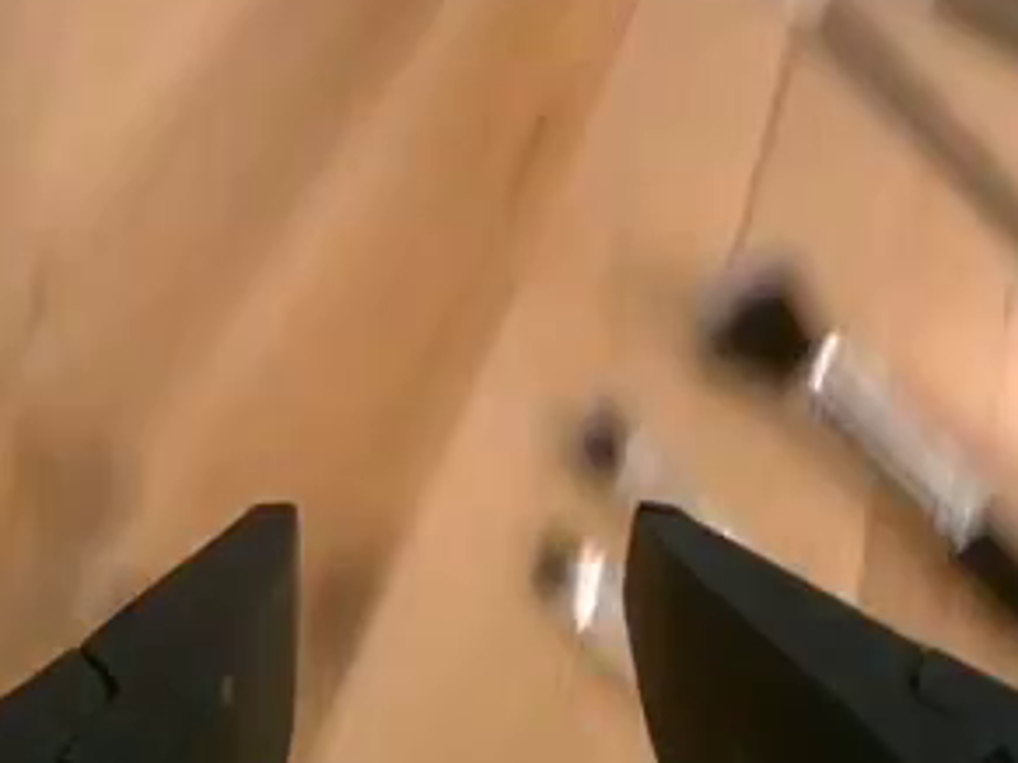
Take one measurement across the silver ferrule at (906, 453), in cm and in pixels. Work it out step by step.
True span ≈ 5.1 cm
Endpoints: (813, 361), (982, 529)
Apparent span = √((982 - 813)² + (529 - 361)²) = 238 px
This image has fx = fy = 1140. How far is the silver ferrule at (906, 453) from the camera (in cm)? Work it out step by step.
Distance = focal length × true span / apparent span = 1140 × 5.1 / 238 = 24.4 cm
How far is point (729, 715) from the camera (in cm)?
8.3
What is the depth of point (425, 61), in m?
0.27
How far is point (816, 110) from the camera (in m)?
0.31
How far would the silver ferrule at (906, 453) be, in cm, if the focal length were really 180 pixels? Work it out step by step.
Distance = focal length × true span / apparent span = 180 × 5.1 / 238 = 3.9 cm
